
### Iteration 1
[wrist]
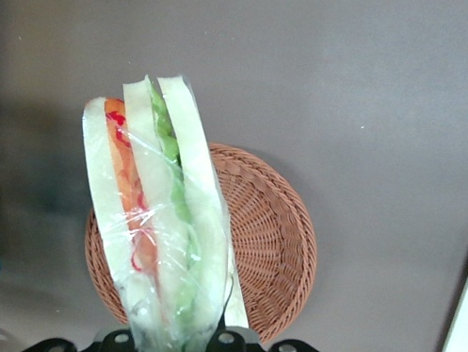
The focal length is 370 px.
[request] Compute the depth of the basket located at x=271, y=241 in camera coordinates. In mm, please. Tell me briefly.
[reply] Close to 487 mm.

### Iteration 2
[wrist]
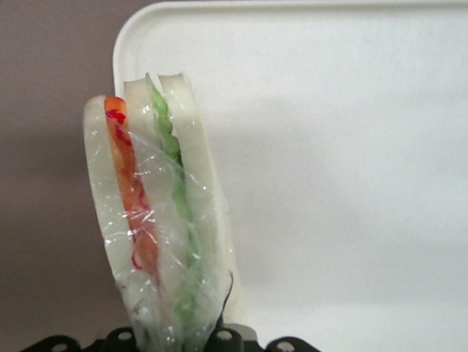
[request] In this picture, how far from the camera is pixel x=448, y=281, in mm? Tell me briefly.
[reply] Approximately 259 mm.
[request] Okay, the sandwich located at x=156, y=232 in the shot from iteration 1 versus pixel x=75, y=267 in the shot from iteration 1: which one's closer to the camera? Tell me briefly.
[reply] The sandwich located at x=156, y=232 in the shot from iteration 1 is closer.
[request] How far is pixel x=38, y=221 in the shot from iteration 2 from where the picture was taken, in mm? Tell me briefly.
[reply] The camera is 256 mm from pixel x=38, y=221 in the shot from iteration 2.

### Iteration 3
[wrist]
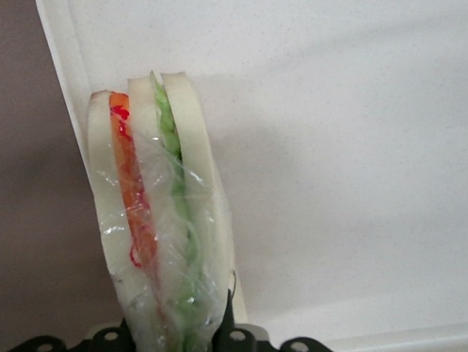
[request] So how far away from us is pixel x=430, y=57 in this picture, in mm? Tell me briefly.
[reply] Depth: 184 mm.
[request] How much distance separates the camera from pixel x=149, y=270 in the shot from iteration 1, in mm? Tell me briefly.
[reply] 134 mm from the camera.
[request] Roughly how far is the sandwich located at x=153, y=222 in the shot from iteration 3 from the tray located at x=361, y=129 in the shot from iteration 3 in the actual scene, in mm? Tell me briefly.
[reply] Approximately 123 mm.
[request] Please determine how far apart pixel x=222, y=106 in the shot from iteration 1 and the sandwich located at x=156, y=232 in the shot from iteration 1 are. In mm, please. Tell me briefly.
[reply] 340 mm
